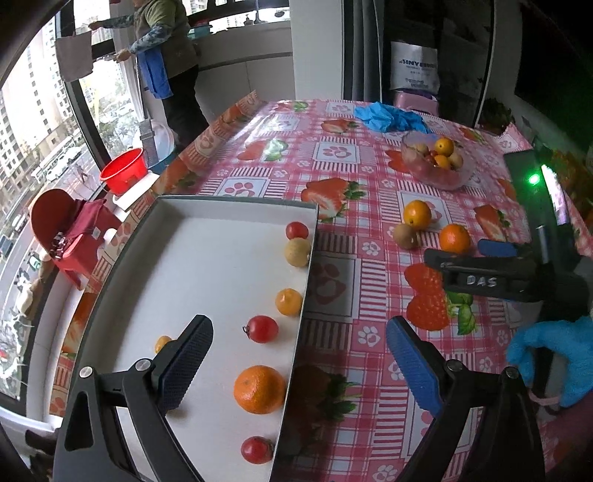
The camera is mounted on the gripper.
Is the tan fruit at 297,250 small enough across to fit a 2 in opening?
Yep.
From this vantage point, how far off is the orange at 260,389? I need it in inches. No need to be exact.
5 in.
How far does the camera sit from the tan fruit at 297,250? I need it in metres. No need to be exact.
0.21 m.
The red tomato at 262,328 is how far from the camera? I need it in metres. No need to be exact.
0.17 m.
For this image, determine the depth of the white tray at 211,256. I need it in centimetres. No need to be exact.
23 cm.
